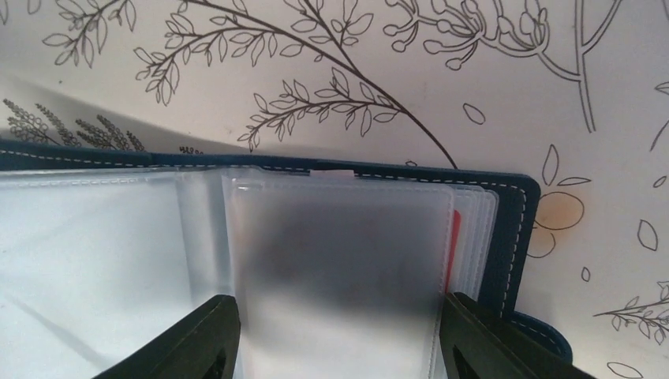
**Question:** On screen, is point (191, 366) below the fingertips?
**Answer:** Yes.

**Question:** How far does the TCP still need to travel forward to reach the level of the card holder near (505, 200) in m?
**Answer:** Roughly 0.01 meters ahead of the tips.

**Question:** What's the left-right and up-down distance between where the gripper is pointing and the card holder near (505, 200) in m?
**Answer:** Jog 0.04 meters right and 0.03 meters up.

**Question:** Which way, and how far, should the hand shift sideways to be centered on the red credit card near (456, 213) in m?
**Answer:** Just about 0.03 meters right.

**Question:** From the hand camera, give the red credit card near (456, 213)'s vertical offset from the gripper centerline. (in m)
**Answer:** Moving 0.03 meters up aligns it.

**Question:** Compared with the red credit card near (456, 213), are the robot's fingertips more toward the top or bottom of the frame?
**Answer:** The robot's fingertips are closer to the bottom edge than the red credit card near (456, 213).

